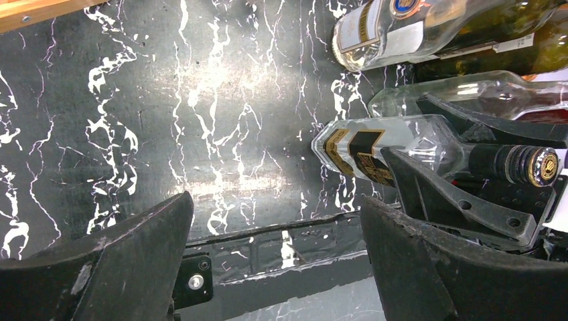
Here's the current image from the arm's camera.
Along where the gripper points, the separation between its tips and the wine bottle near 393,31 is 249 mm.
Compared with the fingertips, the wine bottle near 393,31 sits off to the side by 135 mm right.
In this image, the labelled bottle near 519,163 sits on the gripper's right.
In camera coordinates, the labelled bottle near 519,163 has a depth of 229 mm.
